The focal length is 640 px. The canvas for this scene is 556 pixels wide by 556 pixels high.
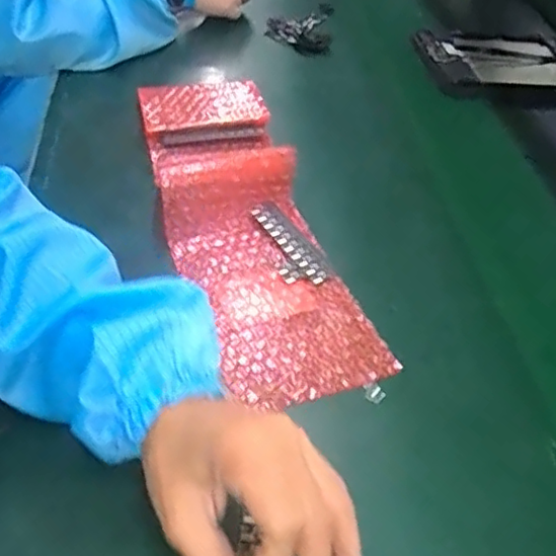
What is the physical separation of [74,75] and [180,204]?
289 millimetres

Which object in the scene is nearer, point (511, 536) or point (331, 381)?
point (511, 536)

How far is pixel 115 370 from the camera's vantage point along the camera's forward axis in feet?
1.050

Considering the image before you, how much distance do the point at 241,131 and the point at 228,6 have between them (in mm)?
256

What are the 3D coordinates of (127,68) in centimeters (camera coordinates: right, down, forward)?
(-17.3, -24.1, 73.3)

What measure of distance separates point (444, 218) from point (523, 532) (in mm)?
294

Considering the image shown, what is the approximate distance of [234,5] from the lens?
78.7 centimetres

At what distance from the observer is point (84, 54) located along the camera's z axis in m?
0.712

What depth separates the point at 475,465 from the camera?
409 mm

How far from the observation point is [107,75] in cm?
72.4

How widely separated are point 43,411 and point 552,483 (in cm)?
31.4

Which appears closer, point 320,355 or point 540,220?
point 320,355

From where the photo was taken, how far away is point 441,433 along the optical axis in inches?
16.72

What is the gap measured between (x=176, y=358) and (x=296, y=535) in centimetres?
11.2

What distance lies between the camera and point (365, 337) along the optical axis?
452 millimetres

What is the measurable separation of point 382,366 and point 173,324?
16.6 centimetres

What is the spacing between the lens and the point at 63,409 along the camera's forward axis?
36.9 cm

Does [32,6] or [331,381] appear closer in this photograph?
[331,381]

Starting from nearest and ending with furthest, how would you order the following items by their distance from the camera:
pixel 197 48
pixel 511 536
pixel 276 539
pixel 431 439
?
pixel 276 539
pixel 511 536
pixel 431 439
pixel 197 48

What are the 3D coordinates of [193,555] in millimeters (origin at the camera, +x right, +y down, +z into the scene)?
(-38, 126, 289)

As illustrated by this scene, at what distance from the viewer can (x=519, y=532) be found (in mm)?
376

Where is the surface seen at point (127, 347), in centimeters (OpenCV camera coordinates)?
(-7.7, 3.6, 32.5)

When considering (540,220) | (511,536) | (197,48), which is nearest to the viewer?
(511,536)
